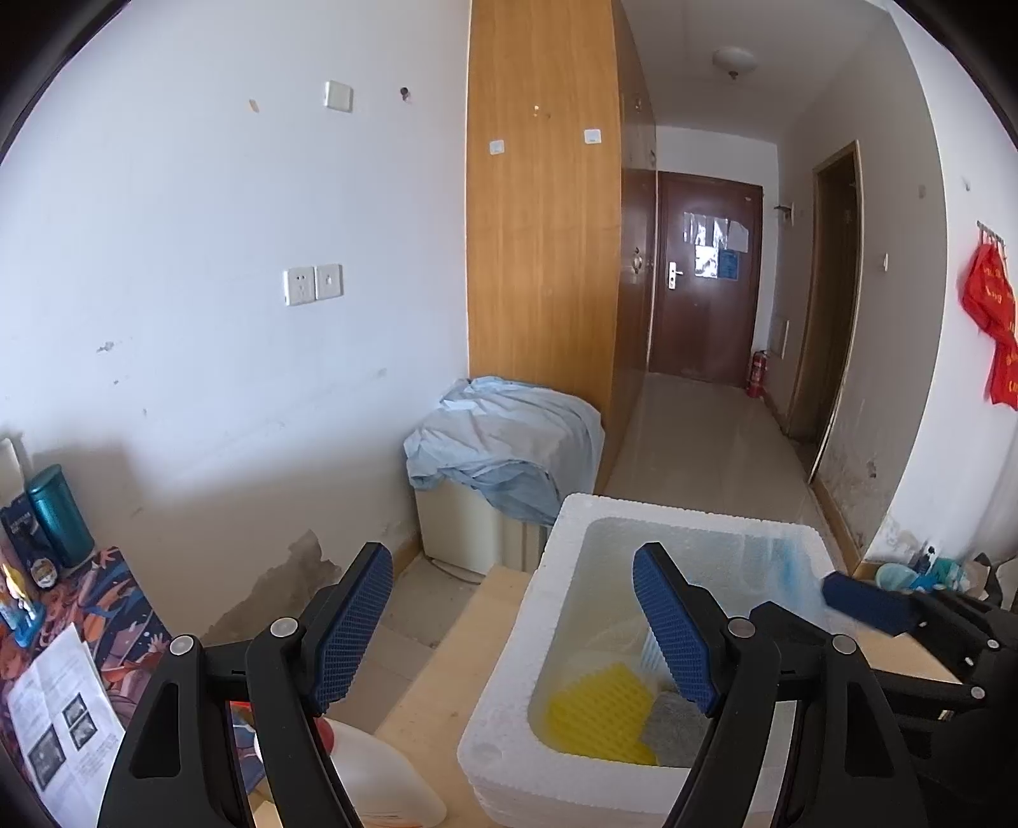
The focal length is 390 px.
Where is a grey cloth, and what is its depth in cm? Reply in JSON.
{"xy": [521, 444], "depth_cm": 117.1}
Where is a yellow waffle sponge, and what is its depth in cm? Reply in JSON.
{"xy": [599, 717], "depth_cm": 20.3}
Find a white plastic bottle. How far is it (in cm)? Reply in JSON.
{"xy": [366, 757], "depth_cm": 11.2}
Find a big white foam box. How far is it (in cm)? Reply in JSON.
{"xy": [496, 757], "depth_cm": 10.1}
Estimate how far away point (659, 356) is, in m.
3.584
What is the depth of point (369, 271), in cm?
95.5
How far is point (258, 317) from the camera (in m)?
0.681
